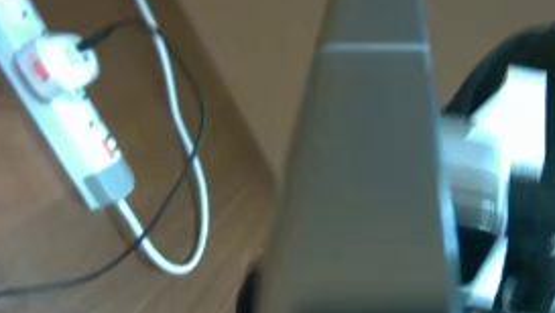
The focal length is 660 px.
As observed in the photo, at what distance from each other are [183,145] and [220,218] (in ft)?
0.317

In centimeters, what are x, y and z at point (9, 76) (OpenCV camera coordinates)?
(-22.1, -6.5, 60.2)

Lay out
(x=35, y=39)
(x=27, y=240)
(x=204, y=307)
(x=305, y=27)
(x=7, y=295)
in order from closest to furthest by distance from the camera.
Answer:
(x=7, y=295), (x=27, y=240), (x=35, y=39), (x=204, y=307), (x=305, y=27)

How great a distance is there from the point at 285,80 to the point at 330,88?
904 millimetres

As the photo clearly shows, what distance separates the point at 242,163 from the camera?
0.941 m

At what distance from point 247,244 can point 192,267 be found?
14.0cm

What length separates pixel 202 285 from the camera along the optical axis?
2.356 feet

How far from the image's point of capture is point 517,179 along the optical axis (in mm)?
146

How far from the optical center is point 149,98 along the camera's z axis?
79.6cm

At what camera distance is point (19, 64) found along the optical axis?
594mm

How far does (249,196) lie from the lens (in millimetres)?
910

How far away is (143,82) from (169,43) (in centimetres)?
11.7

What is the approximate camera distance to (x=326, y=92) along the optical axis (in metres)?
0.078

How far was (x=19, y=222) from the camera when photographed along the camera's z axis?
1.777ft

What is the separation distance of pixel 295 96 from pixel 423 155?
0.918m

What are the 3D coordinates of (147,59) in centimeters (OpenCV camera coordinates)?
(-15.0, -11.2, 83.1)

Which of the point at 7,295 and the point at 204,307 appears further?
the point at 204,307

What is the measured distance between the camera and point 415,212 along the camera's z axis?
2.30 inches

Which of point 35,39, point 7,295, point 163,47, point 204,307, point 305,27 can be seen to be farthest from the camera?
point 305,27

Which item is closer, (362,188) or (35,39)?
(362,188)

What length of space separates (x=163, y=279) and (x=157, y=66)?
0.292 metres

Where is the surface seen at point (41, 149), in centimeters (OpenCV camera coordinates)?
(-19.7, -0.4, 60.0)

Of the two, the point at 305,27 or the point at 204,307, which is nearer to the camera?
the point at 204,307
